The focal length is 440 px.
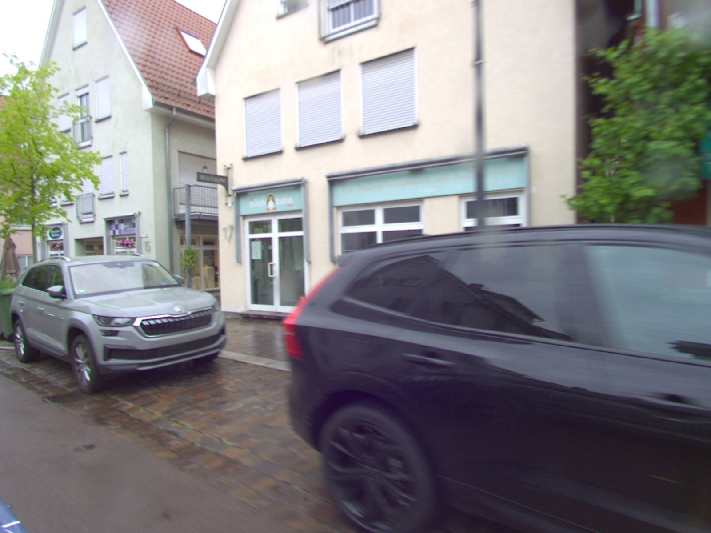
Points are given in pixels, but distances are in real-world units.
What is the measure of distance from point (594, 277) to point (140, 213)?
14.9 metres

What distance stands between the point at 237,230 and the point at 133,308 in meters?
5.73

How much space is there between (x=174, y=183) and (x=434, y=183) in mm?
10075

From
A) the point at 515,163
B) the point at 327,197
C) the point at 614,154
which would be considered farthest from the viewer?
the point at 327,197

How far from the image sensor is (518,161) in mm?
7449

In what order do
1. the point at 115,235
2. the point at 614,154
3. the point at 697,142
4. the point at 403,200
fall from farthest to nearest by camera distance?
the point at 115,235, the point at 403,200, the point at 614,154, the point at 697,142

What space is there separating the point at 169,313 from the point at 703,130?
255 inches

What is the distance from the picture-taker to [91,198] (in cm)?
1581

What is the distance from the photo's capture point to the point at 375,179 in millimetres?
8783

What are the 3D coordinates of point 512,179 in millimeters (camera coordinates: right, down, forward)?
(2585, -1409, 7529)

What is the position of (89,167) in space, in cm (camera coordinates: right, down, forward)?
(-720, -259, 1151)

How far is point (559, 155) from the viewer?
7.20 meters

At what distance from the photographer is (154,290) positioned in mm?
6023

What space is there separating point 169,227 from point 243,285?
17.3 feet

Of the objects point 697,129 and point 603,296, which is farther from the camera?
point 697,129

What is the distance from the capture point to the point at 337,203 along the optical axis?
9.25 metres

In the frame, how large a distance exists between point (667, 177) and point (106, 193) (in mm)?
16119

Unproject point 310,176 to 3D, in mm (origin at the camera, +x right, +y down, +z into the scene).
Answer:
(-978, -1902, 9559)

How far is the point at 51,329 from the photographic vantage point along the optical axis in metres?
5.63

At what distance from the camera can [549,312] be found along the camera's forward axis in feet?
6.78

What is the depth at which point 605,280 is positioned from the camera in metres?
1.87

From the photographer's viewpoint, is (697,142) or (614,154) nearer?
(697,142)
